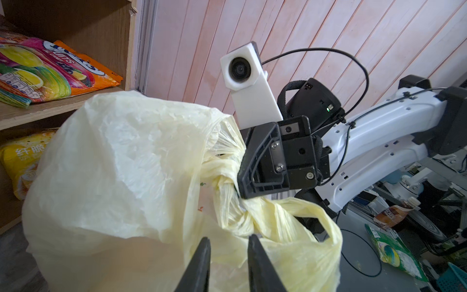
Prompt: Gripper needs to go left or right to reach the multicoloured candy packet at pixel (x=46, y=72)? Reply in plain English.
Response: Compared with the jaws, the multicoloured candy packet at pixel (x=46, y=72) is off to the left.

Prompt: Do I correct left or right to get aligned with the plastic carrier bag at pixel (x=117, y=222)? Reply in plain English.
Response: Horizontally, the plastic carrier bag at pixel (x=117, y=222) is offset from the gripper to the left.

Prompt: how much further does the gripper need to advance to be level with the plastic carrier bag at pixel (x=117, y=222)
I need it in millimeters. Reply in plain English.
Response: The forward offset of the plastic carrier bag at pixel (x=117, y=222) from the gripper's fingertips along the tool axis is 10 mm.

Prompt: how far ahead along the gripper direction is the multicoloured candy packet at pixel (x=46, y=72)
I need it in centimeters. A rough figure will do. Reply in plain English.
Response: The approach depth from the fingertips to the multicoloured candy packet at pixel (x=46, y=72) is about 18 cm.

